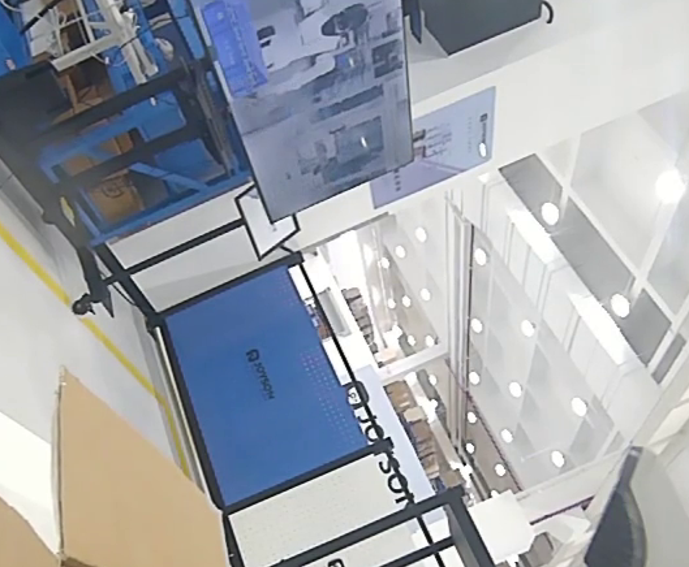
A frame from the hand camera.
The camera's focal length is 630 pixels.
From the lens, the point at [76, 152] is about 315.6cm away.
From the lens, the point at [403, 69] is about 306.0cm away.
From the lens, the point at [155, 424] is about 335.4cm away.
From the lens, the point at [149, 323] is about 416.1cm away.
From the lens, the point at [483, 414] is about 826.8cm away.
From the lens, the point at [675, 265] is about 782.9cm away.
